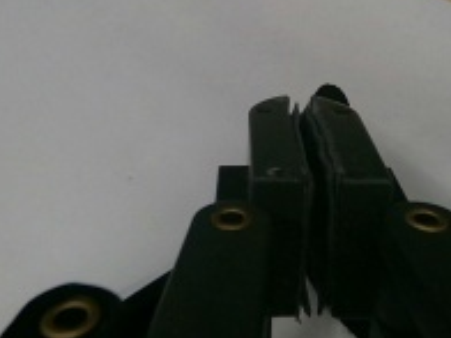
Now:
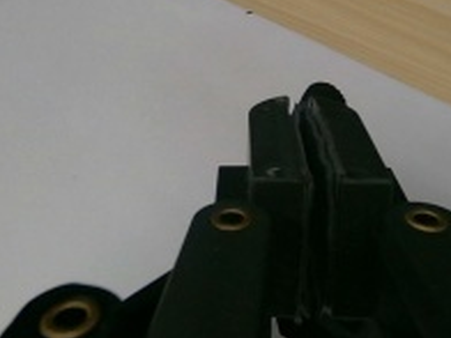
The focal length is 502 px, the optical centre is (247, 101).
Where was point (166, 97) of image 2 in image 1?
[252, 67]
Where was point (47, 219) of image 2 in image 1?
[95, 243]
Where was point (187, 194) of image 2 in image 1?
hidden
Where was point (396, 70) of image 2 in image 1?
out of view
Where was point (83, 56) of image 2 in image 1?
[127, 4]
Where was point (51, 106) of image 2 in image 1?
[87, 73]
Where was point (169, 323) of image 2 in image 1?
on the gripper
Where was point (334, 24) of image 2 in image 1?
out of view
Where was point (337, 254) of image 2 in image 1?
on the gripper
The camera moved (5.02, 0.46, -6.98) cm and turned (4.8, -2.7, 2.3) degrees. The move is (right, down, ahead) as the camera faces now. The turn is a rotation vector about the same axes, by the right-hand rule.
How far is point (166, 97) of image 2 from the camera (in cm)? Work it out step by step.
Match in image 1: (252, 67)
Lens distortion: small
Corrected for the turn = (252, 67) rotated by (-4.8, 2.7, -2.3) degrees = (275, 108)
Disparity in x = 275 - 166 = 109 px
Pixels from centre = 275 - 247 = 28 px
Depth = (focal length · move right - pixels from centre · move ahead) / disparity = (502 · 5.02 - 28 · (-6.98)) / 109 = (2520.04 - (-195.44)) / 109 = 2715.48 / 109 = 24.9 cm
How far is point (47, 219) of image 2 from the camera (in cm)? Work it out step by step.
Match in image 1: (95, 243)
Lens distortion: small
Corrected for the turn = (95, 243) rotated by (-4.8, 2.7, -2.3) degrees = (123, 293)
Disparity in x = 123 - 47 = 76 px
Pixels from centre = 123 - 247 = -124 px
Depth = (focal length · move right - pixels from centre · move ahead) / disparity = (502 · 5.02 - (-124) · (-6.98)) / 76 = (2520.04 - 865.52) / 76 = 1654.52 / 76 = 21.8 cm
